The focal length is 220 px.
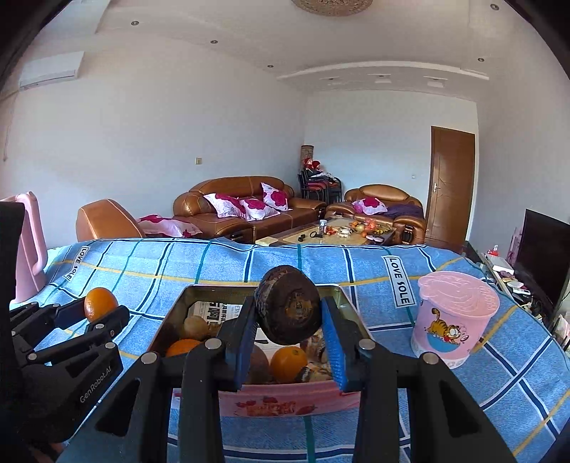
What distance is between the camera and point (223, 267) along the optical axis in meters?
0.324

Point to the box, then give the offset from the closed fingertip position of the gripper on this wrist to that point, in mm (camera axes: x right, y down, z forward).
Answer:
[174, 313], offset (-125, 39, 81)

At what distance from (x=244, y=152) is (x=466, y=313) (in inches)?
132.72

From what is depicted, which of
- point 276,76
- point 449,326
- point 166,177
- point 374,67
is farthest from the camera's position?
point 276,76

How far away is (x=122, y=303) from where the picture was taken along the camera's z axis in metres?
0.257

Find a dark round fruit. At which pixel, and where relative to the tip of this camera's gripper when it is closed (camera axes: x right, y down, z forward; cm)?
[289, 308], offset (0.0, -0.5, -2.3)

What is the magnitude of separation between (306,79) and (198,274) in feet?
14.066

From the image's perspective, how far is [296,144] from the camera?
159.56 inches

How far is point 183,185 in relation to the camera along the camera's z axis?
7.806 feet

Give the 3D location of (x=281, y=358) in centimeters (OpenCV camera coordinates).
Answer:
(-0.5, 9.6, 16.7)

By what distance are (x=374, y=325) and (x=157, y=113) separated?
2.742 m

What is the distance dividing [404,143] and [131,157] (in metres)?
4.199

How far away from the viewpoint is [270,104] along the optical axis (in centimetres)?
324.1

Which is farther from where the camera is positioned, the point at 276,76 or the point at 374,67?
the point at 276,76

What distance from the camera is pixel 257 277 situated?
314 millimetres

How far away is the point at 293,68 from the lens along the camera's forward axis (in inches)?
112.07

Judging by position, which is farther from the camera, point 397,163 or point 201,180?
point 397,163

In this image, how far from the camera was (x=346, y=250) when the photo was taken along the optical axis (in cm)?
35.1

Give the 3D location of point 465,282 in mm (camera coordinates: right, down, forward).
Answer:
(207, 44, 190)

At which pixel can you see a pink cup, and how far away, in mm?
(454, 317), 150 mm
